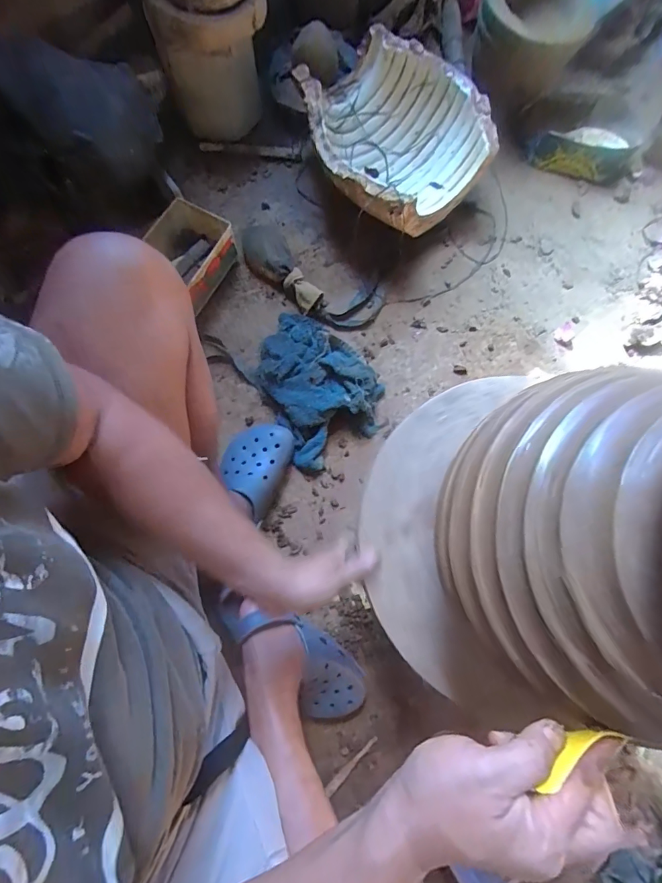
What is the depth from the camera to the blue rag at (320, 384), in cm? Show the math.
Opposite edges: (283, 314), (368, 437)
Actual span parallel to the image plane ≈ 28.2 cm
Span in the image = √((368 - 283)² + (437 - 314)²) = 150 px
Focal length ≈ 420 px
Distance = focal length × actual span / span in the image = 420 × 28.2 / 150 = 79.0 cm
